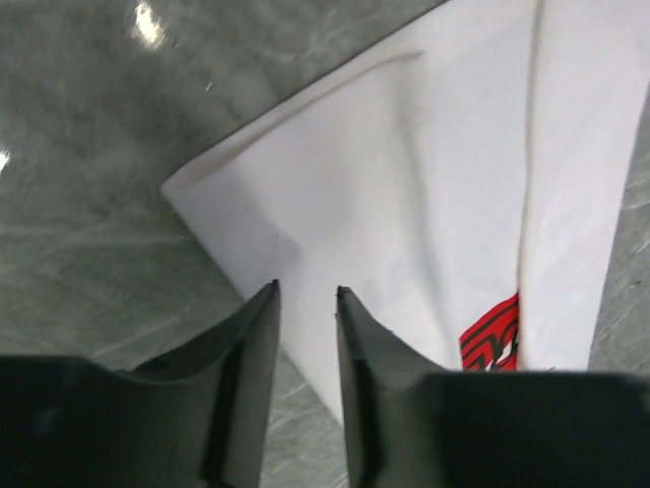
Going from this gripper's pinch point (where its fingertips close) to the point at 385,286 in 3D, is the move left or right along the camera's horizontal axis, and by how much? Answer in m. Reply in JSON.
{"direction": "right", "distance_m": 0.042}

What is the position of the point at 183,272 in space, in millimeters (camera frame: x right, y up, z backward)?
(-60, -11, -170)

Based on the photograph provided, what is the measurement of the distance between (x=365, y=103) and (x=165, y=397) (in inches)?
6.03

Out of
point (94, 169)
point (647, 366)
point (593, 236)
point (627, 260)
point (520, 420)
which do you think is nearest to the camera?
point (520, 420)

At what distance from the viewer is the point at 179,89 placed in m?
0.136

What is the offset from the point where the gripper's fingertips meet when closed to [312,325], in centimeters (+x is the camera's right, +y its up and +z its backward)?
(0.0, -2.6, -7.1)

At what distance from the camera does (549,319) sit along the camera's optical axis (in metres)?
0.356

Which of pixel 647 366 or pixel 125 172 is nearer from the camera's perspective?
pixel 125 172

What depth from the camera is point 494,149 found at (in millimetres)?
222

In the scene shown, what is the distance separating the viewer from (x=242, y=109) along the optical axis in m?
0.150

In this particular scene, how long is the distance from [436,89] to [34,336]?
200mm

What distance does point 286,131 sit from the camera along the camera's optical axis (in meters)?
0.161

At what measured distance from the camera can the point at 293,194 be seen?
0.176m

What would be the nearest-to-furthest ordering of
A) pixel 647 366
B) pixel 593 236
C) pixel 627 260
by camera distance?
pixel 593 236
pixel 627 260
pixel 647 366

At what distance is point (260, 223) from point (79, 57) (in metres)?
0.086

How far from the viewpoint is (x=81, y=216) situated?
14.0cm

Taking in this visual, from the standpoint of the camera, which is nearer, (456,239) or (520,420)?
(520,420)

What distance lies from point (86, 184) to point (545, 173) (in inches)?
10.05

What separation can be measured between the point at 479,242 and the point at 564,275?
125 millimetres

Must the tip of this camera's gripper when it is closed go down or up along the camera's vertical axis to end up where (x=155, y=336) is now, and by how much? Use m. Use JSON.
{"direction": "down", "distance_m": 0.022}

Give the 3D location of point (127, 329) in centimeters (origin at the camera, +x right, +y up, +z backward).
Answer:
(-8.4, -3.6, -17.0)

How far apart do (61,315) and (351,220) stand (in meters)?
0.131

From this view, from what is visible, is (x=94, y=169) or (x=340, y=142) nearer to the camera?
(x=94, y=169)

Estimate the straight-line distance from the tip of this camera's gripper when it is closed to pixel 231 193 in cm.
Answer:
5.2

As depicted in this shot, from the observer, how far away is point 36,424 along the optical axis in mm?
31

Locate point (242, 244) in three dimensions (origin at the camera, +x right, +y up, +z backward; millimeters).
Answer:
(-36, 1, -176)

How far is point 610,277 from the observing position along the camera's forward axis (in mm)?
389
